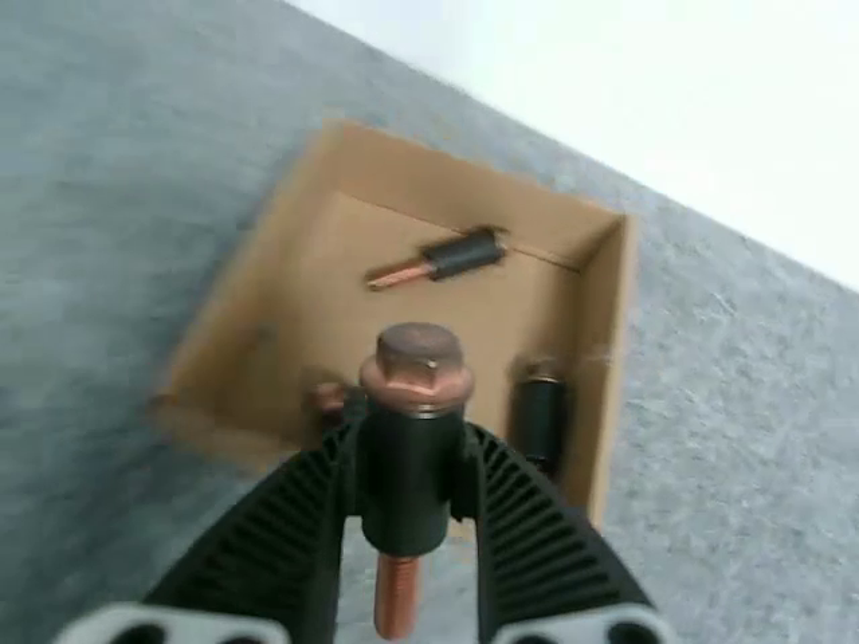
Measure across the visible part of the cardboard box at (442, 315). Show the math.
Real size ≈ 15.3 cm
Edge pixels: (219, 281), (622, 344)
Size in pixels = sqrt((622 - 219)^2 + (344 - 281)^2) = 408 px
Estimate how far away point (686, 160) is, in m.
0.342
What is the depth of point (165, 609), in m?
0.072
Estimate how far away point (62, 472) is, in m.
0.221
